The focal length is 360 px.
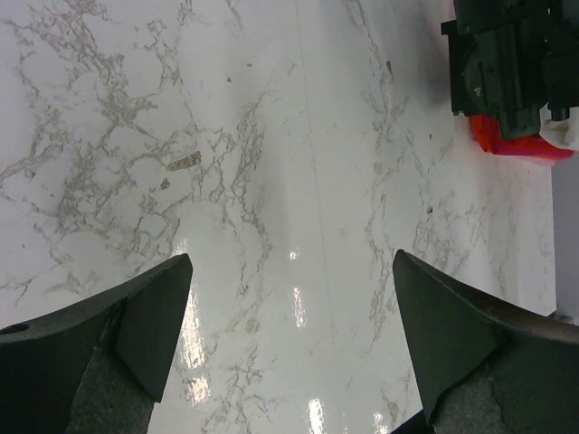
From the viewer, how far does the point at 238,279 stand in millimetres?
271

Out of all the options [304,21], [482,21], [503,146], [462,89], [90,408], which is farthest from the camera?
[503,146]

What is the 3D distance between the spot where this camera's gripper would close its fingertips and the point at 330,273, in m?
0.18

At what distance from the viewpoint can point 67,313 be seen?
8.5 cm

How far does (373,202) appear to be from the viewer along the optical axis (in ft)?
1.16

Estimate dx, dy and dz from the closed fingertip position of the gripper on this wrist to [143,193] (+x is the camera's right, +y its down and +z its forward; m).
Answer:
(-0.097, -0.035, 0.082)

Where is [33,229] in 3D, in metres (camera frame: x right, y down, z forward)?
(-0.147, 0.006, 0.198)

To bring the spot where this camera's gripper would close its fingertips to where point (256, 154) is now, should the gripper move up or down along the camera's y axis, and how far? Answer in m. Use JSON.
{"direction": "up", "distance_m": 0.069}

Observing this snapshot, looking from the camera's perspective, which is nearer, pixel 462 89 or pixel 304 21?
pixel 304 21

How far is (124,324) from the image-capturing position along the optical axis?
0.297ft

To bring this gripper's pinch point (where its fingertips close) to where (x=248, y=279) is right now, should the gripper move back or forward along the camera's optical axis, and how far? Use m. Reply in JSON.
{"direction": "forward", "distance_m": 0.127}

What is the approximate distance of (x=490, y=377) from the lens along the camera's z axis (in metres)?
0.07

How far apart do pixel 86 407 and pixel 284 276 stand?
0.22 m

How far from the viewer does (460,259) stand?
44.7 centimetres

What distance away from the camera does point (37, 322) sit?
0.08 m

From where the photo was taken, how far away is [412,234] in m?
0.39

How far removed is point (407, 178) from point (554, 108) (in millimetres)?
167

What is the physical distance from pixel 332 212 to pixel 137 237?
0.546 feet

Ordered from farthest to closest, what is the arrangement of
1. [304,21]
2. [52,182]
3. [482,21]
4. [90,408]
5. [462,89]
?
[462,89] > [304,21] > [482,21] > [52,182] > [90,408]

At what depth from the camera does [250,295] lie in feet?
0.91

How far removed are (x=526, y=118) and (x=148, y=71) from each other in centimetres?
26.9

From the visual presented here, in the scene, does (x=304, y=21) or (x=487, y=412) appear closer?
(x=487, y=412)

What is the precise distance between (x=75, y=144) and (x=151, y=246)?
0.08 metres

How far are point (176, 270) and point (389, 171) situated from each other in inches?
11.19

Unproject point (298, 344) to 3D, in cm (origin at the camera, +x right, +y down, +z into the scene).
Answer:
(0.3, 10.9, 30.4)

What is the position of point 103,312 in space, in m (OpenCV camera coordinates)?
(-0.046, 0.023, 0.084)

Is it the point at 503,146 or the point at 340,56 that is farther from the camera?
the point at 503,146
